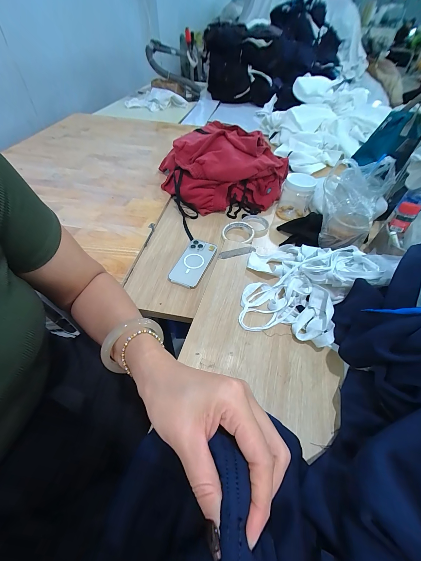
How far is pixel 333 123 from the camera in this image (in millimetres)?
1018

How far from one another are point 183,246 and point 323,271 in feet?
1.228

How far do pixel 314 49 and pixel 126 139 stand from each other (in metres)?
1.596

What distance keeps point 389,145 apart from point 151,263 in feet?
2.526

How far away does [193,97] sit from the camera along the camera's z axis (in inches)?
59.33

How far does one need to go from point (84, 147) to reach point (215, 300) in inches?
40.21

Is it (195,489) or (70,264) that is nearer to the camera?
(195,489)

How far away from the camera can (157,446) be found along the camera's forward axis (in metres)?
0.294

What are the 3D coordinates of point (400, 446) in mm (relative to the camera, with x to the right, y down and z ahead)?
(192, 168, 230)

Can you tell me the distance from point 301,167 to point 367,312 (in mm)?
823

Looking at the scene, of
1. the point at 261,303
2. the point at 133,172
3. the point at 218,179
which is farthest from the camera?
the point at 133,172

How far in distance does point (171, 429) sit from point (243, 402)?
54 mm

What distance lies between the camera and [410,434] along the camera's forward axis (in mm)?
238

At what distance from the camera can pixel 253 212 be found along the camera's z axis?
0.764 metres

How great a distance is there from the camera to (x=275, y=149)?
107.1cm

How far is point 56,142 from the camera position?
105.0 centimetres

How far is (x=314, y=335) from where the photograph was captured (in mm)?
410

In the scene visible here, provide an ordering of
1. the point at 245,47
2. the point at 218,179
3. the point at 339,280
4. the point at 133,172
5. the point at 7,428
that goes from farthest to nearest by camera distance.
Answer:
the point at 245,47
the point at 133,172
the point at 218,179
the point at 339,280
the point at 7,428

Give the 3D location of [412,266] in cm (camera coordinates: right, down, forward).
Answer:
(32.3, -2.2, 36.5)

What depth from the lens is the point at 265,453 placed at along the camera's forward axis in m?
0.146

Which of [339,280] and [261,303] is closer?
[339,280]

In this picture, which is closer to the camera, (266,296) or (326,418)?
(326,418)

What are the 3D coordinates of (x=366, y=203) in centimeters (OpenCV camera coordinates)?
(35.4, -17.4, 51.8)
